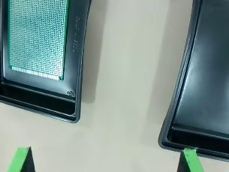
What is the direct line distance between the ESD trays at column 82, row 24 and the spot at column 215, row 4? ~14.0 cm.
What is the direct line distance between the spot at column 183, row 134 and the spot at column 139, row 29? ~13.5 cm.
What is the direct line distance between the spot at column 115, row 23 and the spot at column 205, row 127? ~16.5 cm.
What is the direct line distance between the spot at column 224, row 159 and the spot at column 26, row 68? ~27.0 cm.
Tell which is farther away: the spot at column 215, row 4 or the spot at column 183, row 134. The spot at column 183, row 134.
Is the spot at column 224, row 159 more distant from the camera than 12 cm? Yes.
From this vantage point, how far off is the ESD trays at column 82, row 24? ~26.8 cm.
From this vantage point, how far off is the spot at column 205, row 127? ~31.6 cm.
